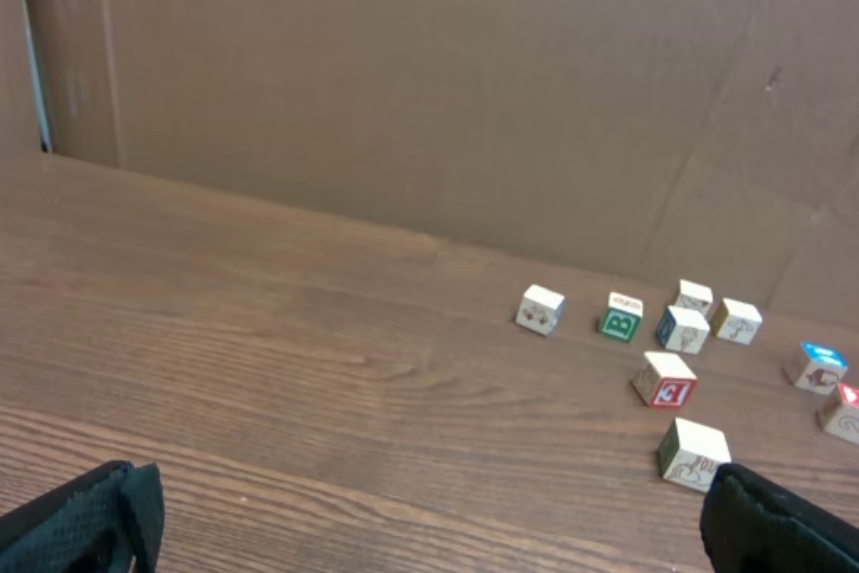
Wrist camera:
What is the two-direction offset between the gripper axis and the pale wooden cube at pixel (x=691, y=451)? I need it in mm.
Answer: right: 168 millimetres; down: 152 millimetres
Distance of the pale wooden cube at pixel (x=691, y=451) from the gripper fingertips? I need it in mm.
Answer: ~291 millimetres
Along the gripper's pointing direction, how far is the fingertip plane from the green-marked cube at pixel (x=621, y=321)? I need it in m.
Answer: ~0.351 metres
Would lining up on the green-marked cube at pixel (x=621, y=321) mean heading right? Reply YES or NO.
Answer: YES
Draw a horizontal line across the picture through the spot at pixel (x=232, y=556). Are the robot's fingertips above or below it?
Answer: above
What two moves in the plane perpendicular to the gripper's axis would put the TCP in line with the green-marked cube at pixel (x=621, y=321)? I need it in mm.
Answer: right: 183 millimetres; down: 155 millimetres
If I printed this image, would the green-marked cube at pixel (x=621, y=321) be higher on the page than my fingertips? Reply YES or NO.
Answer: YES
